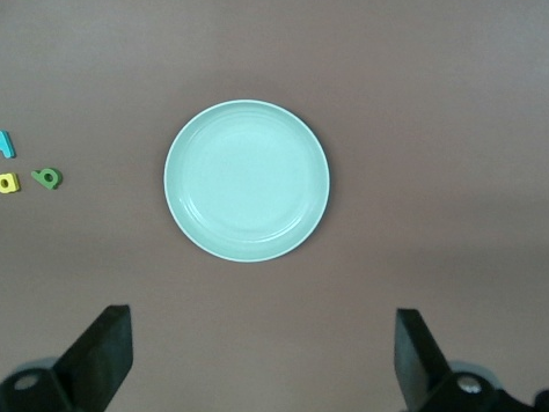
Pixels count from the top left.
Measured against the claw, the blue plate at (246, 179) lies left.
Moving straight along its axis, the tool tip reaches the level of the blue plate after 395 millimetres.
